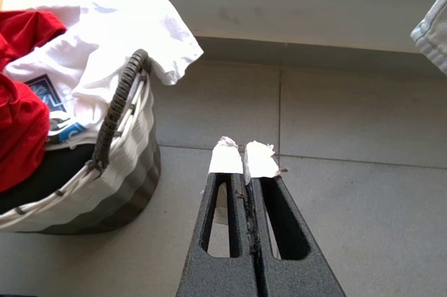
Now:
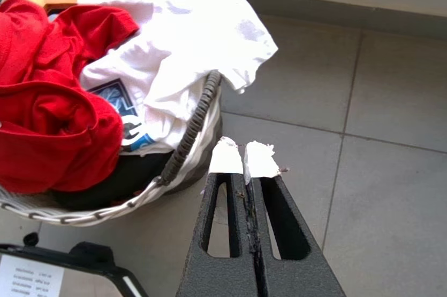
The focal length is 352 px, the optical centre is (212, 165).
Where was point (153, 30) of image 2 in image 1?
[80, 27]
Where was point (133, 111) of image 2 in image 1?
[61, 108]
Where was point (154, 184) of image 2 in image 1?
[86, 168]
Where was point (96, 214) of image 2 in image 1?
[17, 209]
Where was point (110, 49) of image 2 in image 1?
[35, 47]
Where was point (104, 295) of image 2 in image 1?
out of view
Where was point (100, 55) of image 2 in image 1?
[25, 53]
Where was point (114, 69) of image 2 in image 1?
[40, 64]
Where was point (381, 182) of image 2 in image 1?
[322, 196]
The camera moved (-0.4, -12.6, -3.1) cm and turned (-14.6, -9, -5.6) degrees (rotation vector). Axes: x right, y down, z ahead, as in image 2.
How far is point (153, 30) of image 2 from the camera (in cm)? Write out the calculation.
Same point in image 1: (80, 27)
Lens distortion: small
Without the rotation = (80, 27) rotated by (14.6, 9, 5.6) degrees = (145, -93)
Parallax in y = -93 - 30 = -123 px
Pixels from centre = -93 - 165 = -258 px
Depth = (focal length × move down - pixels from centre × move ahead) / parallax = (352 × (-12.6) - (-258) × (-3.1)) / (-123) = (-4435.2 - 799.8) / (-123) = -5235 / (-123) = 42.6 cm
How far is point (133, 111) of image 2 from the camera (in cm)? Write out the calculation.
Same point in image 1: (61, 108)
Lens distortion: small
Without the rotation = (61, 108) rotated by (14.6, 9, 5.6) degrees = (124, 3)
Parallax in y = 3 - 111 = -108 px
Pixels from centre = 3 - 165 = -162 px
Depth = (focal length × move down - pixels from centre × move ahead) / parallax = (352 × (-12.6) - (-162) × (-3.1)) / (-108) = (-4435.2 - 502.2) / (-108) = -4937.4 / (-108) = 45.7 cm
